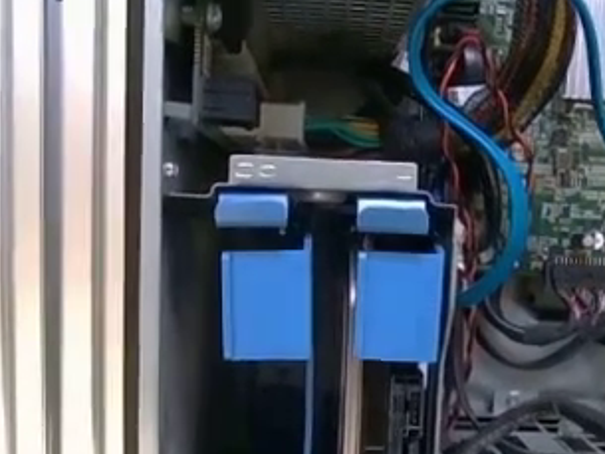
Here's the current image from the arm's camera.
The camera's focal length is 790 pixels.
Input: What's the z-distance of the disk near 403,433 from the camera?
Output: 190 millimeters
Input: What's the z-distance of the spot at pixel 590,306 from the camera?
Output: 314 millimeters
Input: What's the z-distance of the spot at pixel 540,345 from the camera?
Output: 317 millimeters
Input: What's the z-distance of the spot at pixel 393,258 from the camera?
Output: 185 millimeters
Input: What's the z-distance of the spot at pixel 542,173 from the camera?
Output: 319 millimeters
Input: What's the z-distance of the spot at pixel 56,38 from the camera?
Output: 345 millimeters
